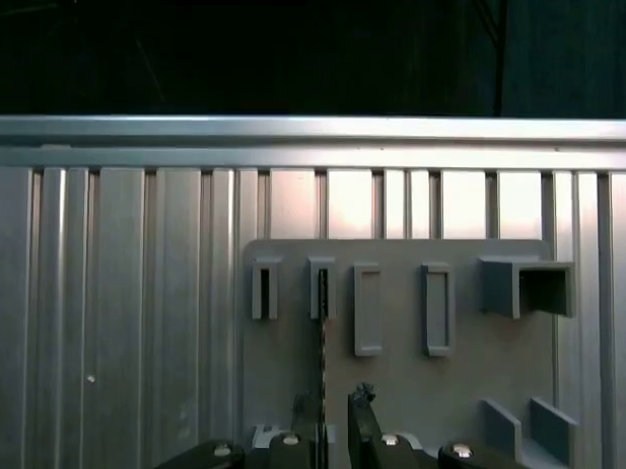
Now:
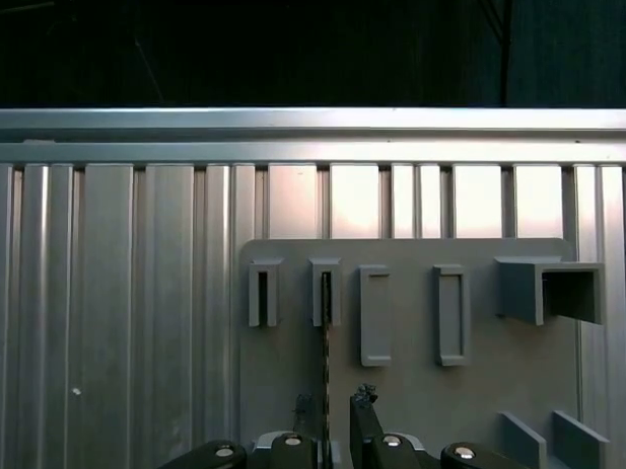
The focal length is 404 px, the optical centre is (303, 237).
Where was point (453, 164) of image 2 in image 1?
[441, 170]
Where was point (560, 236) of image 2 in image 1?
[539, 237]
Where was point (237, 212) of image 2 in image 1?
[241, 213]
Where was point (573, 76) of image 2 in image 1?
[568, 81]
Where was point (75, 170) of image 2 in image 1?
[91, 174]
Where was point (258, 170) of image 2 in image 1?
[260, 175]
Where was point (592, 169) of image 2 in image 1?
[569, 176]
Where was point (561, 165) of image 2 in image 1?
[541, 172]
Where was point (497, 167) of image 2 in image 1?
[482, 173]
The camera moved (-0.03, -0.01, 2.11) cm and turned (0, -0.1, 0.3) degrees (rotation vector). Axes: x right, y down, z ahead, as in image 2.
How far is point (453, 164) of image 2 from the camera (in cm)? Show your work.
In image 1: (441, 170)
Lens distortion: small
With the camera's turn undone = (441, 170) rotated by (0, 0.1, -0.3) degrees = (441, 169)
Parallax in x = 441 − 453 = -12 px
Pixels from centre = 441 − 303 = 138 px
Depth = (focal length × move right − pixels from centre × move ahead) / parallax = (404 × (-0.03) − 138 × 2.11) / (-12) = (-12.12 − 291.18) / (-12) = -303.3 / (-12) = 25.3 cm
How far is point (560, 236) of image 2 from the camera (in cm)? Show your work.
In image 1: (539, 237)
Lens distortion: small
With the camera's turn undone = (539, 237) rotated by (0, 0.1, -0.3) degrees = (540, 236)
Parallax in x = 540 − 560 = -20 px
Pixels from centre = 540 − 303 = 237 px
Depth = (focal length × move right − pixels from centre × move ahead) / parallax = (404 × (-0.03) − 237 × 2.11) / (-20) = (-12.12 − 500.07) / (-20) = -512.19 / (-20) = 25.6 cm
